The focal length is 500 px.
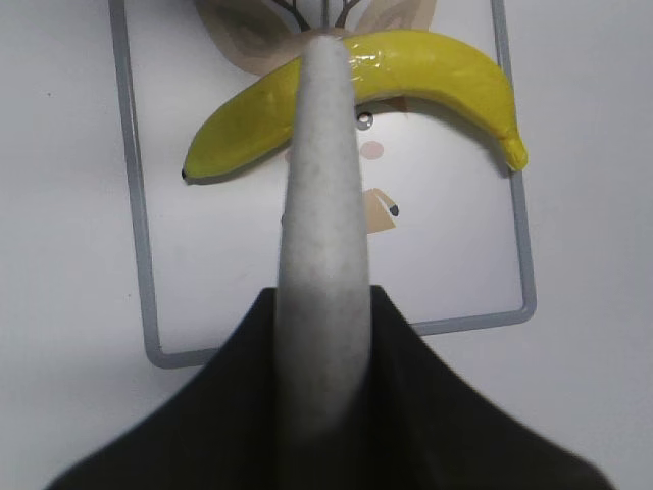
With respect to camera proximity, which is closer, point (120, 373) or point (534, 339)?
point (120, 373)

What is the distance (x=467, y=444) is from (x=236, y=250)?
0.222m

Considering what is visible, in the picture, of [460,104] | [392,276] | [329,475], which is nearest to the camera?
[329,475]

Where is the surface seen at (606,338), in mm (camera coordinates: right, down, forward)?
(166, 67, 301)

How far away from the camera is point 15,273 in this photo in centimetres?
26.8

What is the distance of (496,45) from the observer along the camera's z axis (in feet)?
0.941

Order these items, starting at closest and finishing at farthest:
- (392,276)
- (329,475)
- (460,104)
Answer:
(329,475) → (460,104) → (392,276)

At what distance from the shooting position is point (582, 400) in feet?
0.984

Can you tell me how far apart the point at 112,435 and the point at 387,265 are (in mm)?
176

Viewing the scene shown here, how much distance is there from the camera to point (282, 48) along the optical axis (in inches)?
10.83

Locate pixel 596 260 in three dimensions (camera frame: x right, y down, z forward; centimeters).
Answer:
(15.9, 2.1, 30.0)

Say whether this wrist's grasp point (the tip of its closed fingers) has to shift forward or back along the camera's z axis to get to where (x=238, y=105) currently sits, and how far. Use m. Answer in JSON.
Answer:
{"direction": "forward", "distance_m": 0.122}

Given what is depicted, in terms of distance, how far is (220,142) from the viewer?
0.248 m

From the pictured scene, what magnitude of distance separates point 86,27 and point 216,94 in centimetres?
7.7

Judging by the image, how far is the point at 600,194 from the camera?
0.300 m

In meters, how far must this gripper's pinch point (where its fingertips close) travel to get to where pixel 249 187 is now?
0.166

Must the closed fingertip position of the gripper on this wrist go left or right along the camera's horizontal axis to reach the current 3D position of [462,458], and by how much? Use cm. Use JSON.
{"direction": "right", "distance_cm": 1.7}

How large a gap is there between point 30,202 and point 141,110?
76 millimetres

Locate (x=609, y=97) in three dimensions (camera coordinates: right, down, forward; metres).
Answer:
(0.167, -0.076, 0.300)

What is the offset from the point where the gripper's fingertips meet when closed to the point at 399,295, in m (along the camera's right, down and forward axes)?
(0.041, 0.014, 0.162)

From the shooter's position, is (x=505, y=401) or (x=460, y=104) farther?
(x=505, y=401)

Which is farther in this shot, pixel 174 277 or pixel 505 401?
pixel 505 401

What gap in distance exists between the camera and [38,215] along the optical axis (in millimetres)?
269

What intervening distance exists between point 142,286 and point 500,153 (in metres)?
0.212

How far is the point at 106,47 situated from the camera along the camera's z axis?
0.271 metres

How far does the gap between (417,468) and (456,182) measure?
0.241 m

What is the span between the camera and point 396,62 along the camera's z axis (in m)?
0.242
